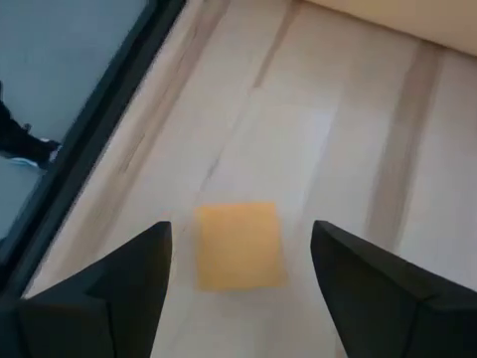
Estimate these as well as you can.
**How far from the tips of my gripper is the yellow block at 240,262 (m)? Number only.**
0.037

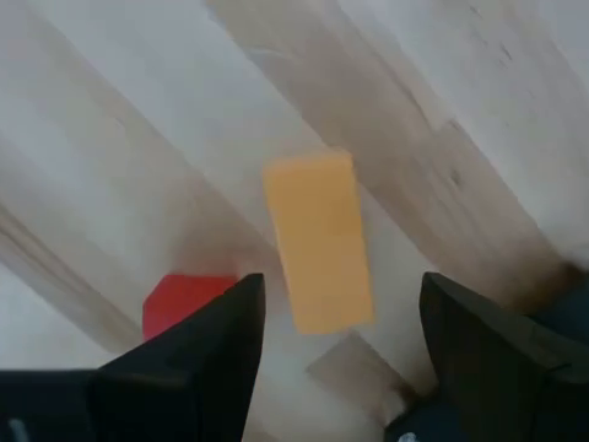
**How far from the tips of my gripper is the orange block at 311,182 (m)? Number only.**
0.041

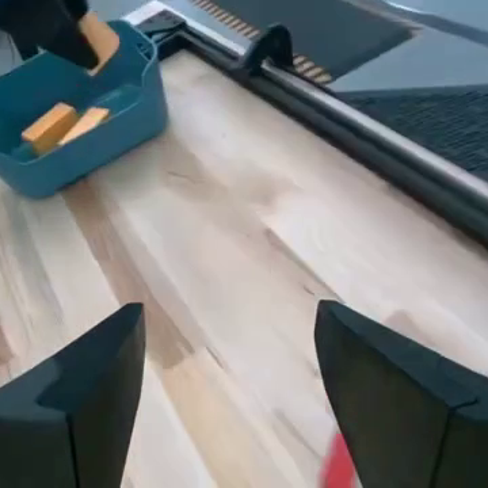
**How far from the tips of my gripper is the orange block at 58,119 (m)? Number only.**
0.436

